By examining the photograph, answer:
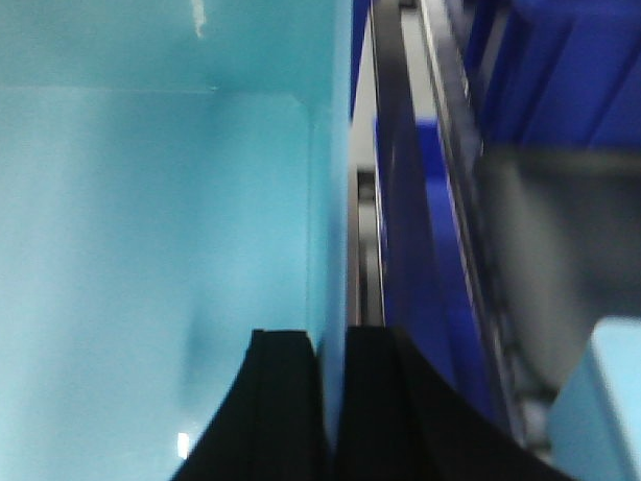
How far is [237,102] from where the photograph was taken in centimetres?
21.9

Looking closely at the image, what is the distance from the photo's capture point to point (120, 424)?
0.212m

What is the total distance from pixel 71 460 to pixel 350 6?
0.196 meters

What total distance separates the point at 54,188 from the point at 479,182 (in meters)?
0.370

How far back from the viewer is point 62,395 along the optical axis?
20.9 cm

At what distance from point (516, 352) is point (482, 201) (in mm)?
141

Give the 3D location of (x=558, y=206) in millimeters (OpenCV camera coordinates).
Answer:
(209, -31, 457)

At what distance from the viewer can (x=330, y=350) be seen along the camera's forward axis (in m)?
0.103

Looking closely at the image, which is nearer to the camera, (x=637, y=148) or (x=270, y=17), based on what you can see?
(x=270, y=17)

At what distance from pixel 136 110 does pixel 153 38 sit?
0.038m

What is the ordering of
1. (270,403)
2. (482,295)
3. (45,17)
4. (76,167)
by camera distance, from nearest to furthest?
(270,403), (76,167), (45,17), (482,295)

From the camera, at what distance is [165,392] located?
8.74 inches

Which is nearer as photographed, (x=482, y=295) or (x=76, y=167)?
(x=76, y=167)

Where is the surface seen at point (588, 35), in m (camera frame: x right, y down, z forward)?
(0.210, -0.161, 0.403)

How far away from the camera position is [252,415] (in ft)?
0.281

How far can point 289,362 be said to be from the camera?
99mm

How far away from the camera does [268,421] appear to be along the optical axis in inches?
3.33

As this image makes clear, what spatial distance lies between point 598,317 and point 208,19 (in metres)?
0.345

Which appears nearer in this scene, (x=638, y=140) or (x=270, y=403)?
(x=270, y=403)

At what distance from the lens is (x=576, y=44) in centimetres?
41.1

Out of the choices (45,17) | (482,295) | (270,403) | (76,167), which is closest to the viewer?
(270,403)

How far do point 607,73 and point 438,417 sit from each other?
1.462ft

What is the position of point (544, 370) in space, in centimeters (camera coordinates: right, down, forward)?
(15.8, 9.2, 37.1)
